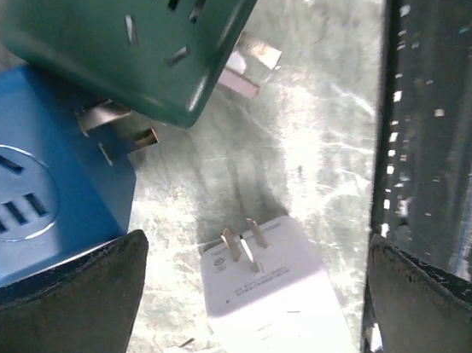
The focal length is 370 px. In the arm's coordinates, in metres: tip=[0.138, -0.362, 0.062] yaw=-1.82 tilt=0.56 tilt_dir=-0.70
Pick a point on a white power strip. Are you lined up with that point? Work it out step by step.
White power strip: at (277, 324)
Spot straight below the gripper: (237, 194)
Offset right in the picture ≈ 0.007 m
Offset up in the picture ≈ -0.040 m
Picture right, in the arm's axes = (cos(yaw), sin(yaw)) = (cos(-1.82), sin(-1.82)) = (-0.247, -0.969)
Picture up, in the arm's axes = (-sin(yaw), cos(yaw)) = (0.969, -0.247)
Move = offset right × picture right + offset up × picture up = 0.007 × (-0.247, -0.969) + (-0.040) × (0.969, -0.247) = (-0.040, 0.003) m
New position = tip + move = (0.138, -0.362) + (-0.040, 0.003) = (0.098, -0.359) m
Distance to move = √((-0.040)² + 0.003²) = 0.040 m
Lined up (within 0.02 m)? 0.040 ≥ 0.02, so no
